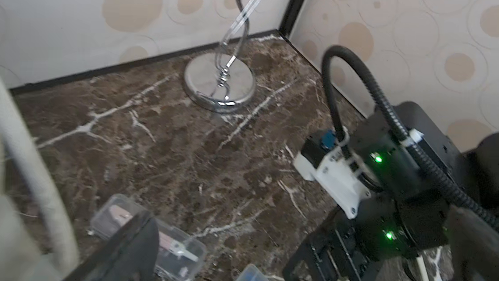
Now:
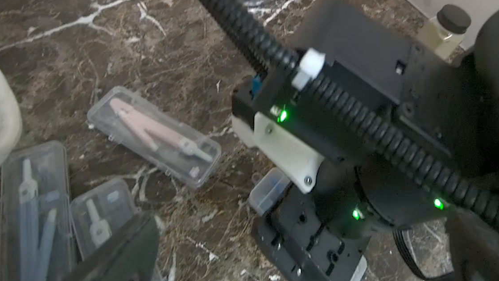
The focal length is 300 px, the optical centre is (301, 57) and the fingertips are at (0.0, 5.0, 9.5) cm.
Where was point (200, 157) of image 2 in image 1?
[187, 257]
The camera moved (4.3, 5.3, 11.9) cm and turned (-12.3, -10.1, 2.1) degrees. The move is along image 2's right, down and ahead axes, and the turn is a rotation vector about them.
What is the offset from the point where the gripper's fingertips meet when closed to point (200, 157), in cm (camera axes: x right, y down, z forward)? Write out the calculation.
Match in image 1: (187, 257)
Lens distortion: small
With the camera's turn undone = (187, 257) rotated by (12.3, 10.1, -2.1) degrees = (258, 171)
Shift in x = 258 - 200 = 58 px
Pixels from centre = 258 - 301 = -43 px
Depth = (focal length × move right - pixels from centre × move ahead) / shift = (300 × 4.3 - (-43) × 11.9) / 58 = (1290 - (-511.7)) / 58 = 1801.7 / 58 = 31.1 cm
Right of the camera ≈ -10.4 cm
Down from the camera ≈ 9.7 cm
Offset = (right, down, depth) - fingertips = (-10.4, 9.7, 31.1) - (0.0, 5.0, 9.5) = (-10.4, 4.7, 21.6) cm
Between the fingers? no
